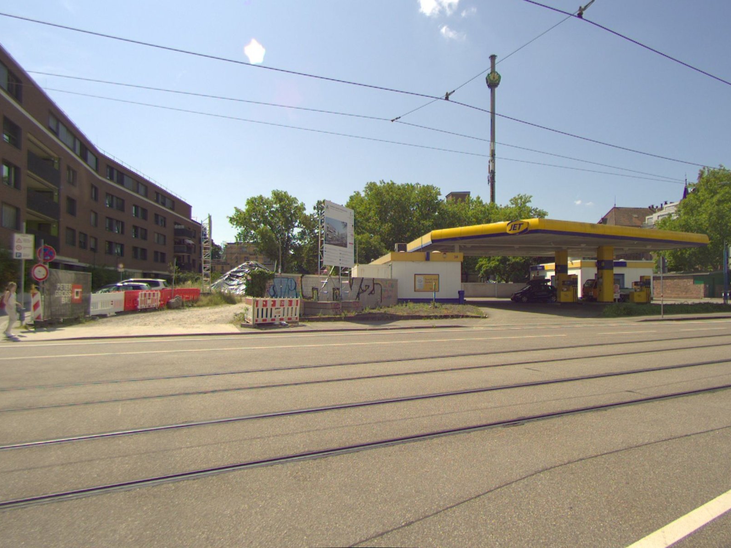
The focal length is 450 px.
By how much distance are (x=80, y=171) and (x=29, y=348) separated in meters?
46.1

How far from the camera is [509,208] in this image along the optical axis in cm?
7210

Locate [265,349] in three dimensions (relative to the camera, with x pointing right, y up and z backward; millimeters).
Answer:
(-2307, -1662, -10356)

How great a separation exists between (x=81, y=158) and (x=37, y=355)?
48202 mm

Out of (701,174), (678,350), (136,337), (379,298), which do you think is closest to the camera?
(678,350)

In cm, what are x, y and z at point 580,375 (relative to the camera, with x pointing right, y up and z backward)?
(370, -168, -774)

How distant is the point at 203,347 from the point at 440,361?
5474 millimetres

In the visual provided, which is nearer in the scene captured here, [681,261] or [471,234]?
[471,234]

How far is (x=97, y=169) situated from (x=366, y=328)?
52.3m

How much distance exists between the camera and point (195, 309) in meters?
22.9

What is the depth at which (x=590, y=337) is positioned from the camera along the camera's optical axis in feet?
42.2

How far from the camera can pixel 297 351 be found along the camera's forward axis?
10.0 meters

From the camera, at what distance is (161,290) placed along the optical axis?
2648cm

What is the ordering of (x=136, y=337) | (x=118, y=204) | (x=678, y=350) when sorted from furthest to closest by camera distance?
(x=118, y=204), (x=136, y=337), (x=678, y=350)

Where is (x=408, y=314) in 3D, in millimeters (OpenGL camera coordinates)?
(2073, -1915, -21791)

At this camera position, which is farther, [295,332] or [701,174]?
[701,174]

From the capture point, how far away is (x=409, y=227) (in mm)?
70857

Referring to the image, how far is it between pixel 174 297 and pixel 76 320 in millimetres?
9178

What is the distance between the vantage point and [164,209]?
253 feet

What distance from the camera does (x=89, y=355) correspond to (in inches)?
364

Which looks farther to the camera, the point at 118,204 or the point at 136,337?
the point at 118,204

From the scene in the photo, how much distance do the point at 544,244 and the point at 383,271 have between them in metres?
17.0

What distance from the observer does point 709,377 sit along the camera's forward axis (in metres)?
7.28
